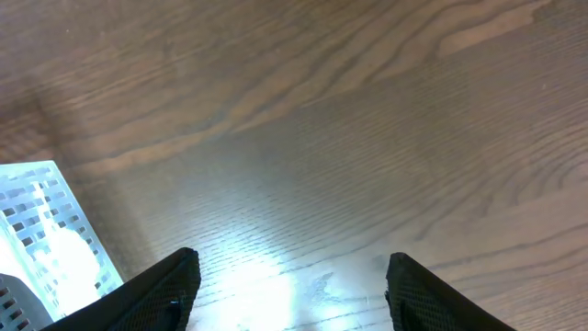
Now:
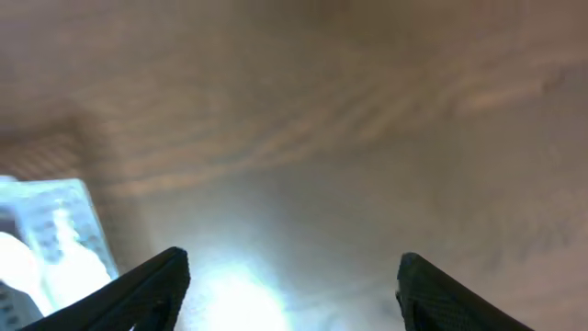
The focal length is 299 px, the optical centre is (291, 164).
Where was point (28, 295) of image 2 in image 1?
[18, 279]
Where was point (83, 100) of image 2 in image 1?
[43, 77]
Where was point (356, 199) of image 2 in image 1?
[341, 155]
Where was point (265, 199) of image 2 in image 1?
[247, 163]
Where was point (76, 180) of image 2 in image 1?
[49, 162]
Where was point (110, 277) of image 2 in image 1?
[96, 256]
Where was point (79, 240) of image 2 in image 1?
[56, 220]
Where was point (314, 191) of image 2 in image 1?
[296, 151]
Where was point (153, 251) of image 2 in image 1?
[138, 226]
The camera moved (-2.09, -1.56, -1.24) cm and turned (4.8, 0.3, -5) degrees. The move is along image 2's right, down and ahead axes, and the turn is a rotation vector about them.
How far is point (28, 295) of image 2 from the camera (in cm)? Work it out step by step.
Same point in image 1: (18, 279)
Lens distortion: small
Without the rotation = (18, 279) rotated by (-4.8, -0.3, 5) degrees = (-5, 284)
Disparity in x = -5 - 28 = -33 px
Pixels from centre = -5 - 291 = -296 px
Depth = (focal length × move right - pixels from centre × move ahead) / disparity = (299 × (-2.09) - (-296) × (-1.24)) / (-33) = (-624.91 - 367.04) / (-33) = -991.95 / (-33) = 30.1 cm
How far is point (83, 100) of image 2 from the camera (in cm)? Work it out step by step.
Same point in image 1: (43, 77)
Lens distortion: small
Without the rotation = (43, 77) rotated by (-4.8, -0.3, 5) degrees = (53, 83)
Disparity in x = 53 - 83 = -30 px
Pixels from centre = 53 - 291 = -238 px
Depth = (focal length × move right - pixels from centre × move ahead) / disparity = (299 × (-2.09) - (-238) × (-1.24)) / (-30) = (-624.91 - 295.12) / (-30) = -920.03 / (-30) = 30.7 cm
